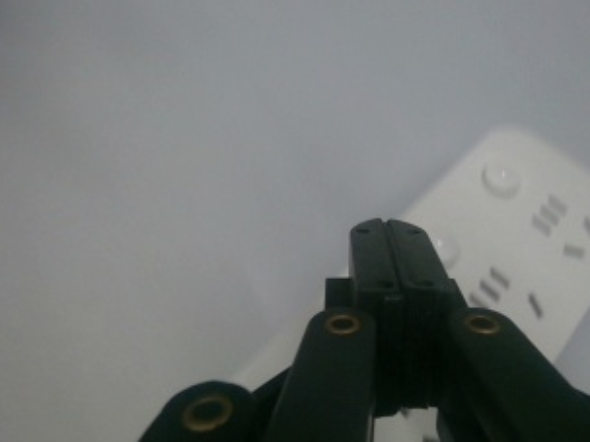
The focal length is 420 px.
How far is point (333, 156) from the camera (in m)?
0.199
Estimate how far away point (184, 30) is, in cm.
22.8
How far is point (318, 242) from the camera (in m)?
0.176
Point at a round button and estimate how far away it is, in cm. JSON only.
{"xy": [501, 178], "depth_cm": 16.2}
